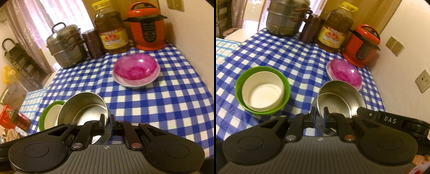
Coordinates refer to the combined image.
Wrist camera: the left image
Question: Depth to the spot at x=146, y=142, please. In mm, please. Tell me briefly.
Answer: The distance between the lens and the spot at x=146, y=142 is 66 millimetres.

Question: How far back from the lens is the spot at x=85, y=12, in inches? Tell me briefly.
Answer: From the viewpoint of this photo, the spot at x=85, y=12 is 45.7 inches away.

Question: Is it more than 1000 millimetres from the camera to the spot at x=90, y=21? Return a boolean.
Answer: true

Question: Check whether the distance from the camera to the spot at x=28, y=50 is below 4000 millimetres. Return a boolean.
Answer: true

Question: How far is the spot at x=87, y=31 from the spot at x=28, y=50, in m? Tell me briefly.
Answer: The spot at x=87, y=31 and the spot at x=28, y=50 sit about 2.036 metres from each other.

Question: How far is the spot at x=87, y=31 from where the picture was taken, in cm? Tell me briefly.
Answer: From the lens, the spot at x=87, y=31 is about 56.8 centimetres away.

